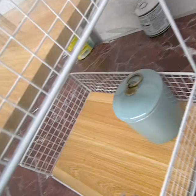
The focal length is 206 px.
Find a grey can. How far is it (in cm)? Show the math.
Position in the image: (151, 14)
Endpoints: (139, 20), (162, 9)
Apparent size = √((162 − 139)² + (20 − 9)²) = 25 px
True size ≈ 5.5 cm
Depth = focal length × true size / apparent size = 206 × 5.5 / 25 = 45.3 cm
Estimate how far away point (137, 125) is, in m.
0.282
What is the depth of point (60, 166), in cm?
43.2
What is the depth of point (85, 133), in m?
0.439
